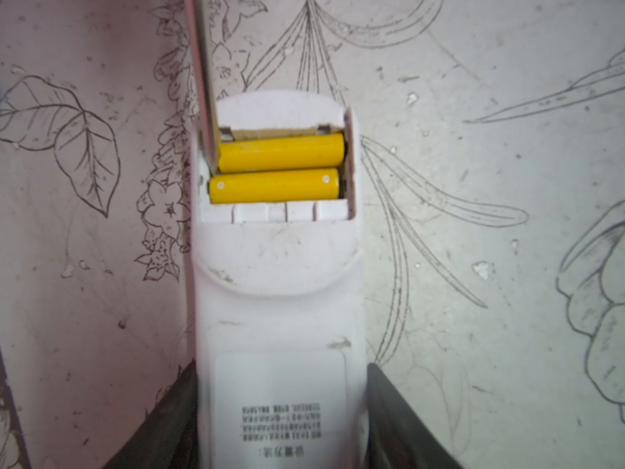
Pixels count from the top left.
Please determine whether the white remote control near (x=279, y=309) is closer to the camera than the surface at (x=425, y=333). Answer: yes
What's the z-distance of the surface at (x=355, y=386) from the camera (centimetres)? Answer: About 8.5 centimetres.
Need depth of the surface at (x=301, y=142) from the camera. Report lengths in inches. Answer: The surface at (x=301, y=142) sits about 3.4 inches away.
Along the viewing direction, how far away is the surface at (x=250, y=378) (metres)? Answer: Around 0.080 metres.
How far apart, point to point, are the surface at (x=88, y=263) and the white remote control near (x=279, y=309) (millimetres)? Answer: Just about 80 millimetres.
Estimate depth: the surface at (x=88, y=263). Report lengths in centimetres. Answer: Approximately 9.5 centimetres.
